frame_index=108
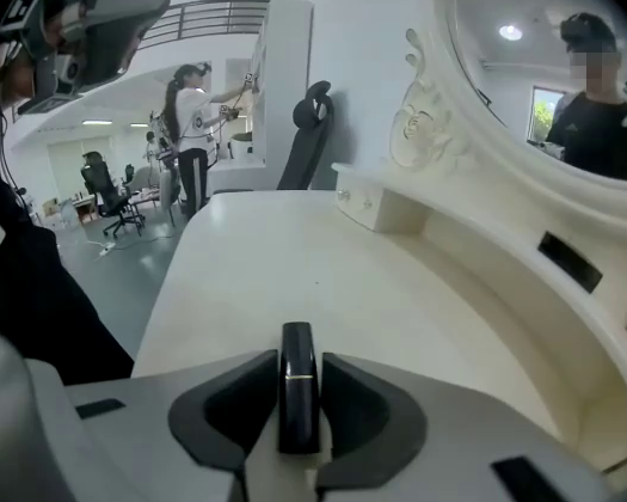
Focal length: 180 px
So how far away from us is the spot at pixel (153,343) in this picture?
Looks like 3.6in.
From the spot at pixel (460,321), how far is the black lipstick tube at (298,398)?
It comes to 6.9in.
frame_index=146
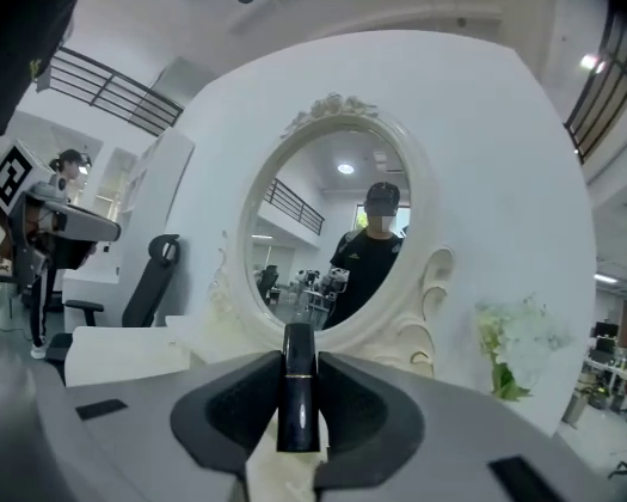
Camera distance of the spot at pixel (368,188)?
The depth is 16.4in.
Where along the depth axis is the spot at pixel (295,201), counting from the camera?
The camera is 20.6in from the spot at pixel (295,201).
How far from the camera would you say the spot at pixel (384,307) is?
Looks like 11.6in.
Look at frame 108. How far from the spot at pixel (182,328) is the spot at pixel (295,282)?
Roughly 4.2in in a straight line.
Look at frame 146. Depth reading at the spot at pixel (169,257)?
Roughly 31.2in.
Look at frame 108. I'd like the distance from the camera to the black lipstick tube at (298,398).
3.3in from the camera.
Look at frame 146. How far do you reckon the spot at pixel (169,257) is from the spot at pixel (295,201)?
My estimate is 30.5in.
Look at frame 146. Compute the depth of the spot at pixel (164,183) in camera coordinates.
The camera is 40.7in from the spot at pixel (164,183).
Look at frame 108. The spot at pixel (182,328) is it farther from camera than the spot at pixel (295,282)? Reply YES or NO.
NO
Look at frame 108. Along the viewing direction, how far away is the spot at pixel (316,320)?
5.4in, roughly.
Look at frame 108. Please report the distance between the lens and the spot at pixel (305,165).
Looks like 24.0in.
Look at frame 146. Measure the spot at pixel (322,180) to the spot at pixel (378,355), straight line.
roughly 17.5in
